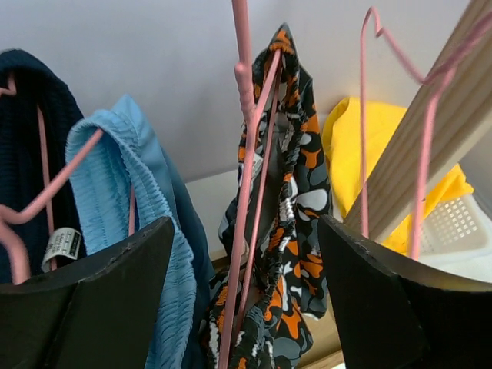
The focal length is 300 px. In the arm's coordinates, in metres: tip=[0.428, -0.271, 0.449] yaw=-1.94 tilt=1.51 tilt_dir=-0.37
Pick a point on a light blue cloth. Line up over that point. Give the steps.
Light blue cloth: at (125, 157)
Spot straight below the gripper: (245, 272)
Error right in the image ≈ -0.084 m
Error up in the image ≈ 0.065 m
Image right, in the arm's axes = (cos(yaw), sin(yaw)) = (cos(-1.94), sin(-1.94)) = (-0.361, -0.933)
Image up, in the arm's axes = (-sin(yaw), cos(yaw)) = (0.933, -0.361)
Move = error right × image right + error up × image up = -0.084 × (-0.361, -0.933) + 0.065 × (0.933, -0.361) = (0.091, 0.055) m
Target = tip + move = (0.428, -0.271) + (0.091, 0.055) = (0.519, -0.216) m
Length of the move = √(0.091² + 0.055²) = 0.106 m
Lined up to begin with (within 0.02 m)? 0.106 ≥ 0.02, so no
